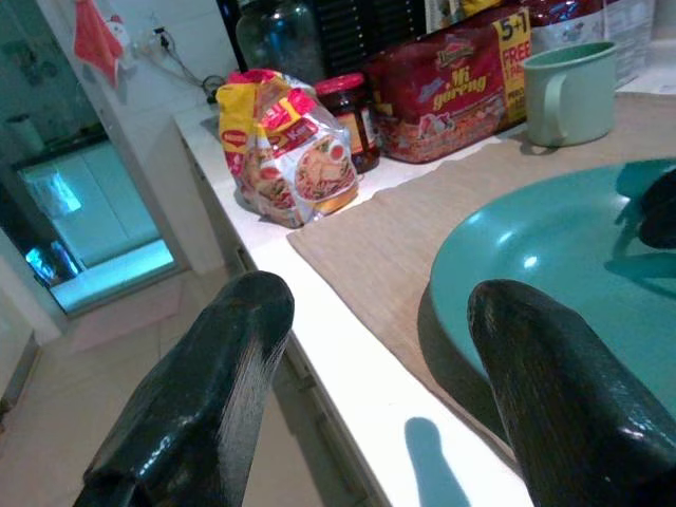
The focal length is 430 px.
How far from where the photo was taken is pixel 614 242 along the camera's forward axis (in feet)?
0.824

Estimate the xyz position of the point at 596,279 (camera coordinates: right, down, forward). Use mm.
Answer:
(137, 15, 233)

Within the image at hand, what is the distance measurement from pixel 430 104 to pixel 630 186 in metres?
0.240

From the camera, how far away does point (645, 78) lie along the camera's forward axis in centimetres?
52.7

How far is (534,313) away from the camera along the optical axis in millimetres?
80

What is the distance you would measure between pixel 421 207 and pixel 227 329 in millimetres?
336

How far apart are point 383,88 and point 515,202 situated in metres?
0.247

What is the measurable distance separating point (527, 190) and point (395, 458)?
189 mm

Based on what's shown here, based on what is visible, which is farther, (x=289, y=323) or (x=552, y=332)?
(x=289, y=323)

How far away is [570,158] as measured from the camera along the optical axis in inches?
15.45

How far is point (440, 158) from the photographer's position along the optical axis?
1.601 ft

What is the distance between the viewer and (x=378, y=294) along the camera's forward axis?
0.964ft

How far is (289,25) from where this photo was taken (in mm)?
494

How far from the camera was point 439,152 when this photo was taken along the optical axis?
0.483 meters

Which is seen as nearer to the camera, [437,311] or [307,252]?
[437,311]

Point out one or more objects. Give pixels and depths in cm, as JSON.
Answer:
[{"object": "plate", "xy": [549, 254], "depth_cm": 25.6}]

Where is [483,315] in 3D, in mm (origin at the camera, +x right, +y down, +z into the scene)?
(32, 14, 98)

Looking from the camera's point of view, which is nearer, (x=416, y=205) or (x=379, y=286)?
(x=379, y=286)
